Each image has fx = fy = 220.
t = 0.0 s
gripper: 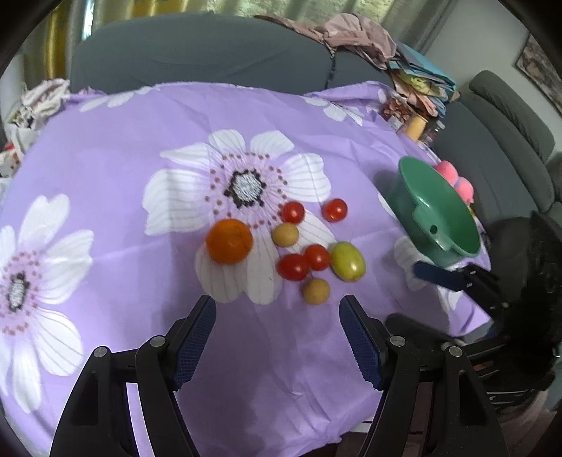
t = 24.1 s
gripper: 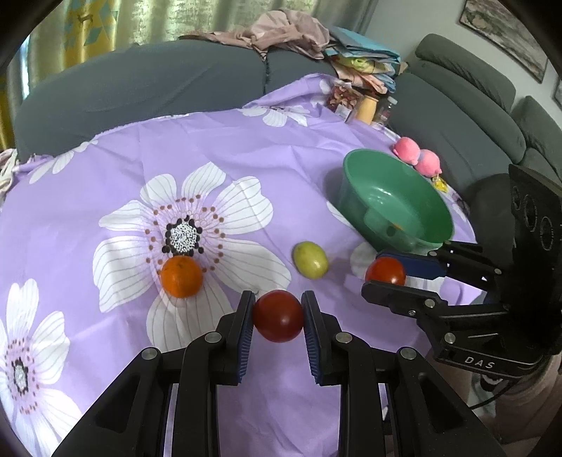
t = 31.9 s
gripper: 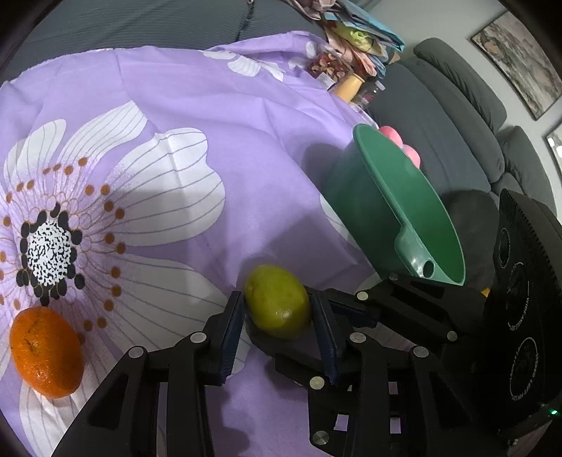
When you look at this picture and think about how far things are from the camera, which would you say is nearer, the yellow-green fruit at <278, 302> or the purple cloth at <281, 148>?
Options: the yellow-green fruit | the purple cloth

the yellow-green fruit

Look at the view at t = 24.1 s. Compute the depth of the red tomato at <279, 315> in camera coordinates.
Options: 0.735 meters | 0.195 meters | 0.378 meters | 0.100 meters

0.100 meters

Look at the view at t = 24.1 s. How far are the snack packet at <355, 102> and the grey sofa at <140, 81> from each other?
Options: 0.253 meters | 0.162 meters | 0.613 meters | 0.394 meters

0.613 meters

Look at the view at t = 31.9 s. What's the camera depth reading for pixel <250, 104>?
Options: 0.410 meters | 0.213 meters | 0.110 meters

0.213 meters

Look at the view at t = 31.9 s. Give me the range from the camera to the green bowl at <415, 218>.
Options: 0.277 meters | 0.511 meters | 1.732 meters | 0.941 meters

0.277 meters

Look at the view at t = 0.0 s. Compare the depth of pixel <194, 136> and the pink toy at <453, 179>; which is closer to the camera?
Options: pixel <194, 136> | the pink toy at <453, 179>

pixel <194, 136>

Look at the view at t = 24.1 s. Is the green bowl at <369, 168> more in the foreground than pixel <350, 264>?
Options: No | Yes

No

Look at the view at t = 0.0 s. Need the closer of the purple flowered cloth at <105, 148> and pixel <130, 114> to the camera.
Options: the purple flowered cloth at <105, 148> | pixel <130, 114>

the purple flowered cloth at <105, 148>

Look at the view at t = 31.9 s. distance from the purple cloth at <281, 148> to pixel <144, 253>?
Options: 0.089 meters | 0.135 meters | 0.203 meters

0.135 meters

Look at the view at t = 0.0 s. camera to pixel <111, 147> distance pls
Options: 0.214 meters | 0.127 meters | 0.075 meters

0.214 meters

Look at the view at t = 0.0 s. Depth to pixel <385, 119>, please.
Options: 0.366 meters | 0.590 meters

0.590 meters

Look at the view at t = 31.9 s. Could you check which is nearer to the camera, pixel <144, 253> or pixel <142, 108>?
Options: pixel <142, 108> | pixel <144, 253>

pixel <144, 253>

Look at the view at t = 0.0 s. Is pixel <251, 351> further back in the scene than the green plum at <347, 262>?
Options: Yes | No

No

